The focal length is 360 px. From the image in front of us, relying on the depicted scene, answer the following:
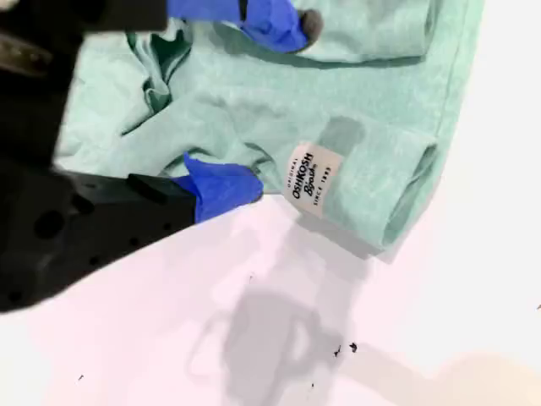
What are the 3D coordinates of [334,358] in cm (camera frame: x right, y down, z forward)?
(1.9, 7.6, 15.7)

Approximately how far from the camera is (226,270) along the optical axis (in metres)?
0.19

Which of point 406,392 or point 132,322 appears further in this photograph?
point 132,322

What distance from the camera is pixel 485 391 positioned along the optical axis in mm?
131

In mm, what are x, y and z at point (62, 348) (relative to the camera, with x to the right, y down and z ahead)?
(-140, 104, 231)

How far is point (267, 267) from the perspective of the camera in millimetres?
181

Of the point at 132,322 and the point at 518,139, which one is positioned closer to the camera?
the point at 518,139

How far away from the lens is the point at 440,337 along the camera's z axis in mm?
142

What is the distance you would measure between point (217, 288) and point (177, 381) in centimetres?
5.3

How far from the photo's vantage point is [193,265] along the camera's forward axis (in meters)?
0.20

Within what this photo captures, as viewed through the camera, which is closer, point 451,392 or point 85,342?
point 451,392

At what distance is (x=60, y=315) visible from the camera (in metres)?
0.24

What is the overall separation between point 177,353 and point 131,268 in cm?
6.4

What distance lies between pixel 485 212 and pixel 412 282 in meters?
0.04

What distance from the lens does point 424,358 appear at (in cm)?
14.3

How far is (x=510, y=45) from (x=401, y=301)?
0.413ft

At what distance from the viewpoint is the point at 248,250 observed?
0.19 m

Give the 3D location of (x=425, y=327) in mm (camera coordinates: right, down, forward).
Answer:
(54, 57, 145)

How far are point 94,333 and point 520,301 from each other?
22.2 cm

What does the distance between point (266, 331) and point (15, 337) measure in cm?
19.8

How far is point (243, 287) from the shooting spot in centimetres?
18.3
